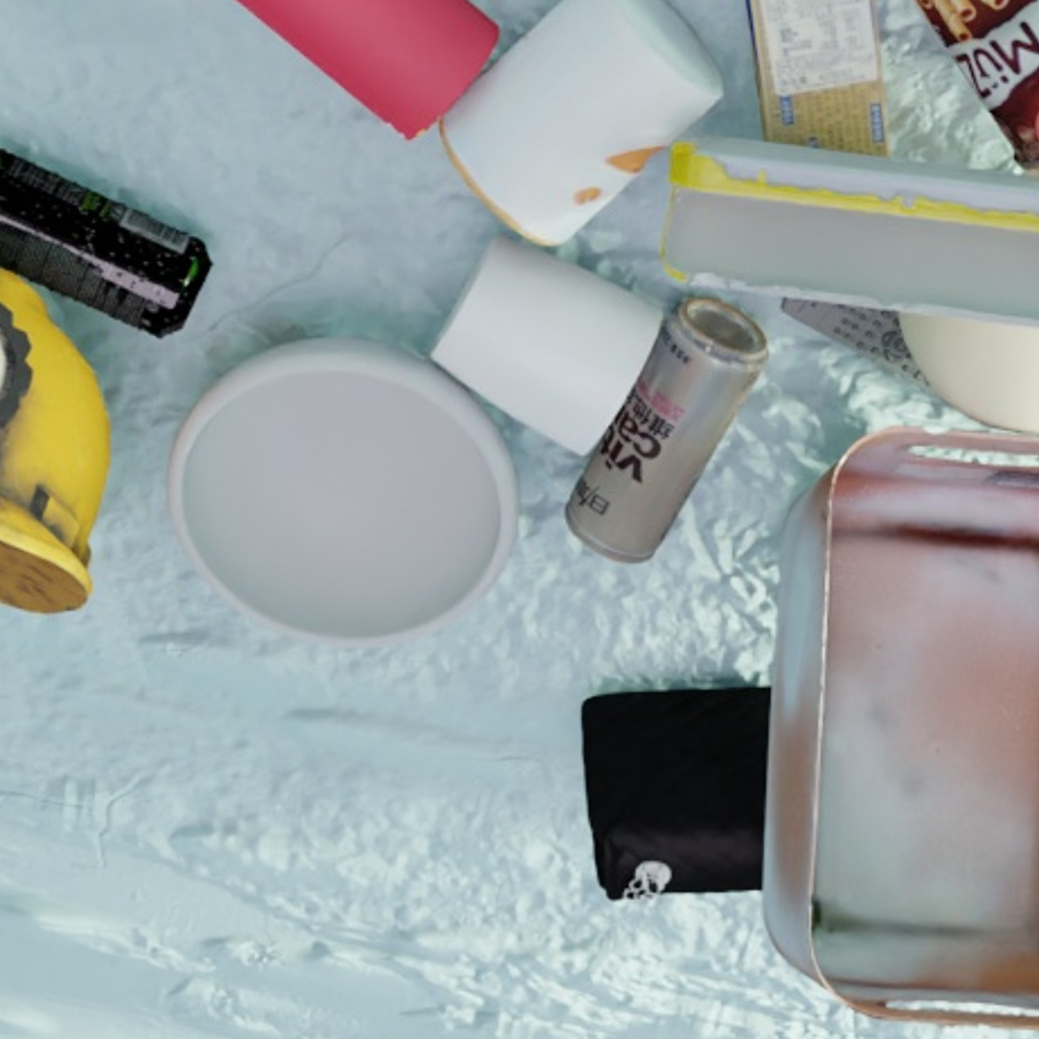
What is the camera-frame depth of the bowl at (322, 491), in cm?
105.1
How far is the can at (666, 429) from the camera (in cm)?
103.3
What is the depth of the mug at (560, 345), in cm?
101.2
